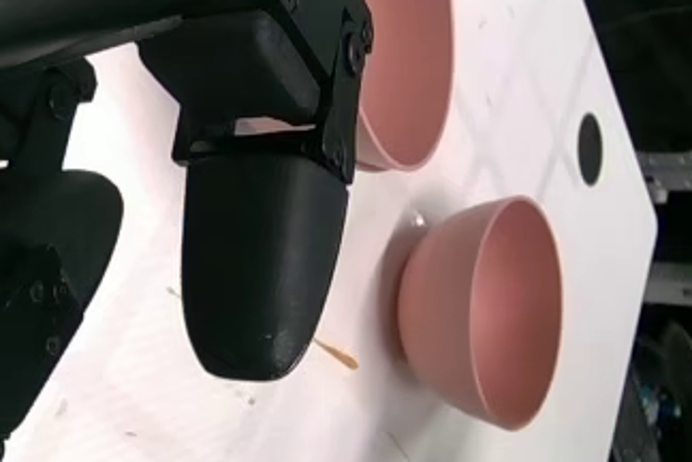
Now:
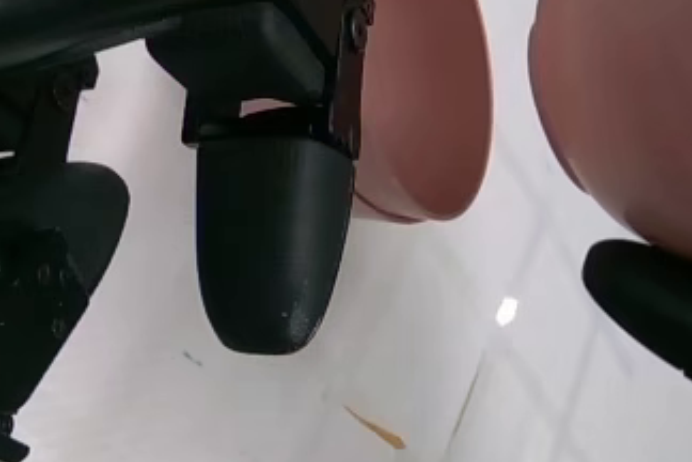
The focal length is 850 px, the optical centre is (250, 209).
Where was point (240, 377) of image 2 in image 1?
hidden
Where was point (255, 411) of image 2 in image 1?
hidden
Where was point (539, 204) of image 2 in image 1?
[480, 138]
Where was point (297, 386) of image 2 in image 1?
hidden
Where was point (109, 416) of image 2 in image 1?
[104, 348]
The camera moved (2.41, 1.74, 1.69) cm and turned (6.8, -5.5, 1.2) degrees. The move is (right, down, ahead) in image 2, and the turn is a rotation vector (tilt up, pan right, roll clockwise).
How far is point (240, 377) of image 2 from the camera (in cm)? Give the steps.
Match in image 1: hidden, so can't triangulate
Estimated depth ≈ 31.5 cm
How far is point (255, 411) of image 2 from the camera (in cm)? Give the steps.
Match in image 1: hidden, so can't triangulate
Estimated depth ≈ 31.9 cm
